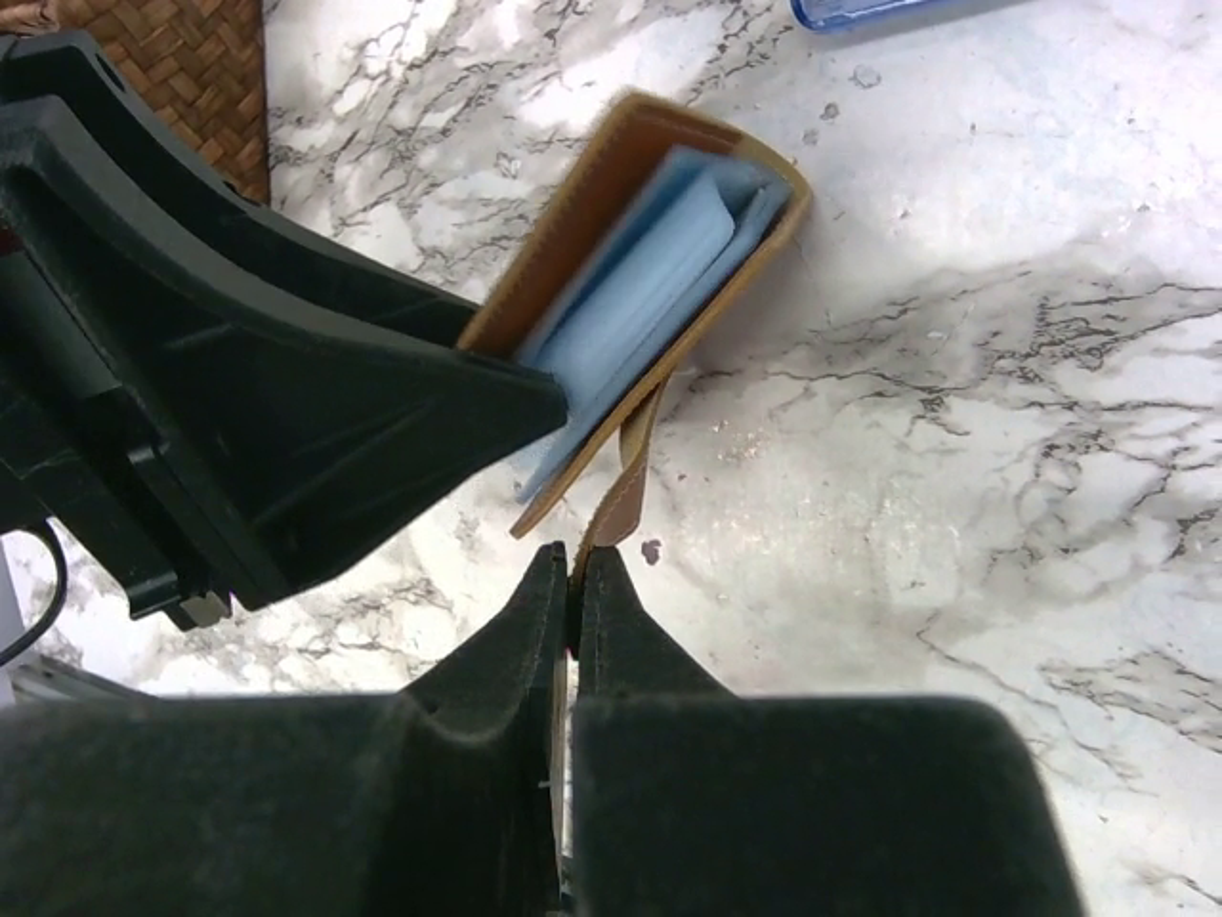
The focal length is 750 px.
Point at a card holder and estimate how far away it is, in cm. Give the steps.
Position in the image: (652, 142)
Endpoints: (507, 271), (678, 363)
Span in pixels = √((678 - 507)² + (363 - 271)²) = 194 px
True span ≈ 4.5 cm
Distance from the camera = focal length × true span / span in pixels = 750 × 4.5 / 194 = 17.4 cm
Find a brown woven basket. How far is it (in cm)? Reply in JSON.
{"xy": [188, 56], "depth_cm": 28.8}
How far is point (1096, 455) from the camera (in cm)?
18.0
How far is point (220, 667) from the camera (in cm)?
45.7
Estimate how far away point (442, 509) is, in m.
0.31
